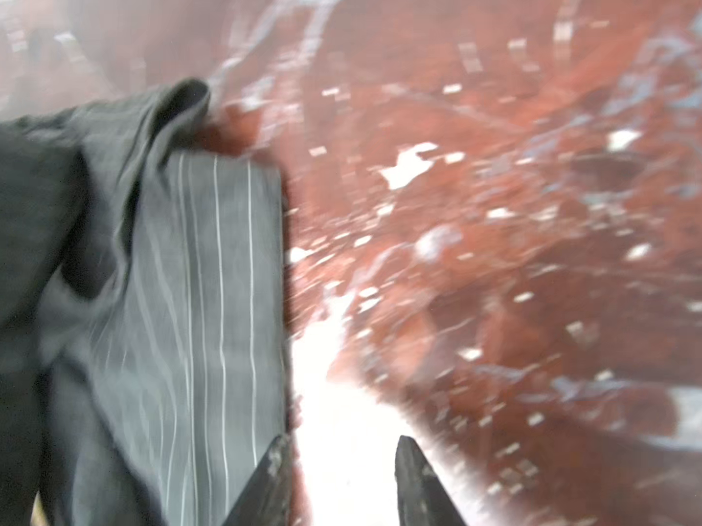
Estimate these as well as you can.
(1) What's the distance from my viewpoint to pixel x=370, y=238? Reply in plain English.
Solution: Its depth is about 11.1 cm.
(2) What's the distance from my viewpoint to pixel x=284, y=291? Reply in plain English.
Solution: Its depth is about 12.8 cm.
(3) What's the distance from my viewpoint to pixel x=664, y=230? Reply in plain English.
Solution: Its depth is about 7.8 cm.
(4) What's the distance from my viewpoint to pixel x=471, y=477? Reply in plain English.
Solution: Its depth is about 10.1 cm.
(5) What's the distance from my viewpoint to pixel x=642, y=271? Reply in plain English.
Solution: Its depth is about 8.0 cm.
